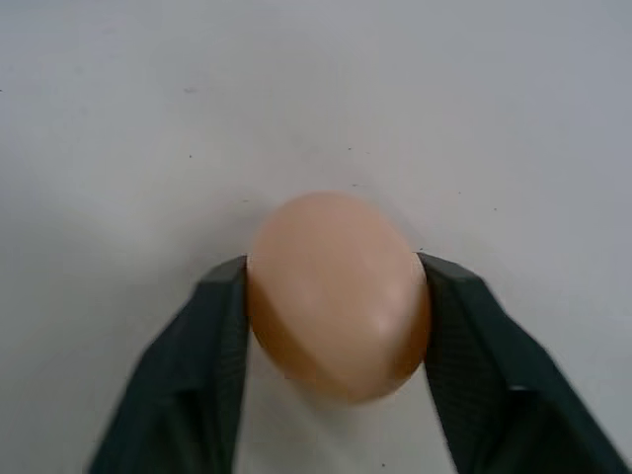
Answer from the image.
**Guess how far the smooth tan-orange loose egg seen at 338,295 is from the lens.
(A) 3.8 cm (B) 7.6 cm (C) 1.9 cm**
B

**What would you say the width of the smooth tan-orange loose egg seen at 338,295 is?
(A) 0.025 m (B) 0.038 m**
B

